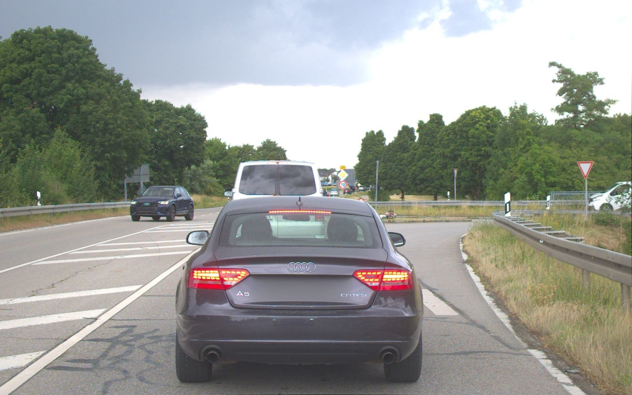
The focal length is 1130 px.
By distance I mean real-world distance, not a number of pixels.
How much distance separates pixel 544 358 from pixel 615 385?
5.84 ft

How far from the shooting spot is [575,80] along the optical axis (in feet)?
253

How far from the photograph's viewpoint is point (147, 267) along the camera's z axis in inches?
797

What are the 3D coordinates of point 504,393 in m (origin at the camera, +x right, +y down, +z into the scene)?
(1.39, 1.44, 8.20)

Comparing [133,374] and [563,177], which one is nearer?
[133,374]

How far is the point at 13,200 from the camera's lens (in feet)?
138

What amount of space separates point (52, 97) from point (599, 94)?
3674cm

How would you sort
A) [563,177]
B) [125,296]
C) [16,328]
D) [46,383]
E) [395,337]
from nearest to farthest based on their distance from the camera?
[395,337]
[46,383]
[16,328]
[125,296]
[563,177]

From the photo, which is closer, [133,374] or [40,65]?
[133,374]

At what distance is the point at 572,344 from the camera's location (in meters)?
9.77

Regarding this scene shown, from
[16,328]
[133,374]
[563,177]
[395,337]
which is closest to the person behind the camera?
[395,337]

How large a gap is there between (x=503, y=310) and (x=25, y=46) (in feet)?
220

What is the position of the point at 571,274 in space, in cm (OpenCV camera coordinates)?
(330, 103, 1445)

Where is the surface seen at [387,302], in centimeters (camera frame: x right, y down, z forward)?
(49, 72, 752)

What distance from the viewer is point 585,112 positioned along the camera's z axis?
78296 mm

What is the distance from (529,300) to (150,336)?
483 cm

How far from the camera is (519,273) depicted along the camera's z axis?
16.6m

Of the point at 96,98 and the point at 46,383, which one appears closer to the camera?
the point at 46,383

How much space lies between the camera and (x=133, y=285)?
16.7 m

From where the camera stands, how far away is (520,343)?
10852 millimetres

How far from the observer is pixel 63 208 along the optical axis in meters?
46.2

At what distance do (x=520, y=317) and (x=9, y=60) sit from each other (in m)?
67.3

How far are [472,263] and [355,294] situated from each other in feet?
47.2
